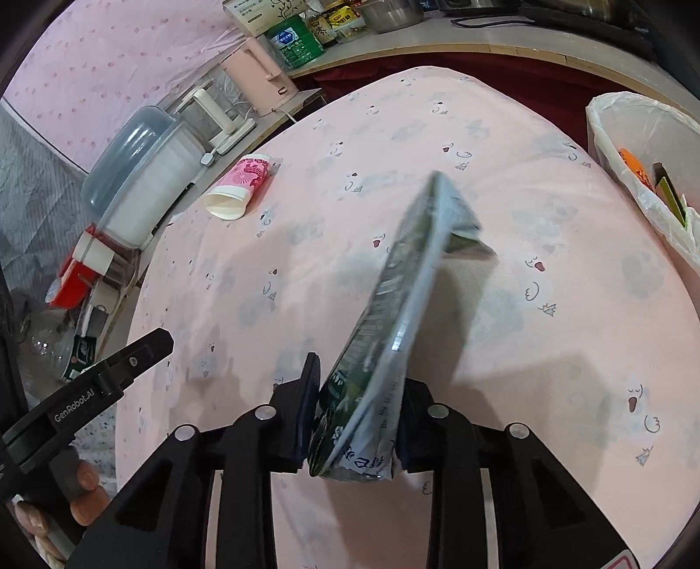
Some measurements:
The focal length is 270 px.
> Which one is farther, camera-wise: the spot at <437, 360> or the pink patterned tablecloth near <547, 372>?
spot at <437, 360>
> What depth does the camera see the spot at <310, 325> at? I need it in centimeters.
17.4
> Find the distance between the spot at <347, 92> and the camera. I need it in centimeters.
64.8
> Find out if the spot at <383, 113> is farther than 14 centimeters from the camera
yes
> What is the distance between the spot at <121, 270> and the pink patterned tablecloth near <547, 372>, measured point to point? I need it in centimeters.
89.1
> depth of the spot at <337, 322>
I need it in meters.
0.164
